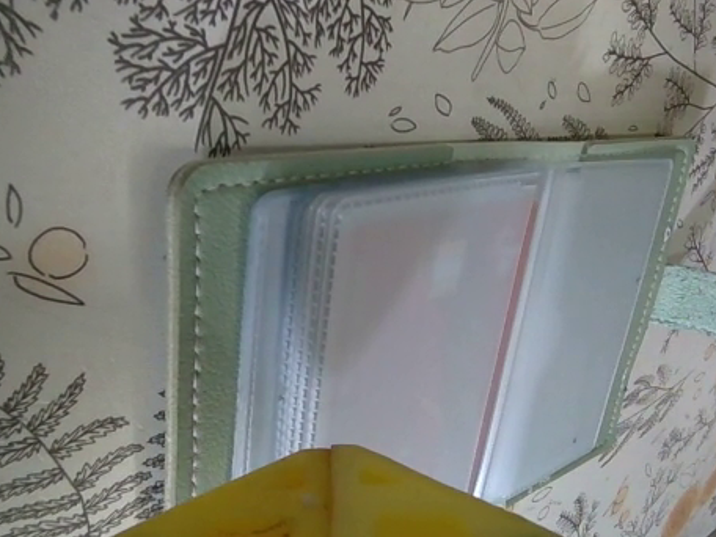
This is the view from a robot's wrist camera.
Input: Measured from the camera, is the spot at pixel (434, 110) farther than the spot at pixel (239, 289)? Yes or no?
Output: Yes.
Input: what's the real distance the spot at pixel (192, 134) to the card holder at (427, 311)
Output: ~53 mm.
Input: Between the card holder at (427, 311) and the spot at pixel (77, 123), which is further from where the shot was taken?
Output: The card holder at (427, 311).
Input: Between the spot at pixel (149, 388) and the spot at pixel (382, 398), how far is it?
Output: ~41 mm.
Input: What's the distance between the spot at pixel (77, 123) and the spot at pixel (313, 313)?
Output: ~43 mm.
Input: How much distance separates the camera from the spot at pixel (192, 134)?
Output: ~84 mm.
Input: Estimate the camera's range to the spot at pixel (382, 398).
Output: ~112 mm.
Input: So how far away from us is the spot at pixel (313, 313) in this picture?
Output: ~94 mm.
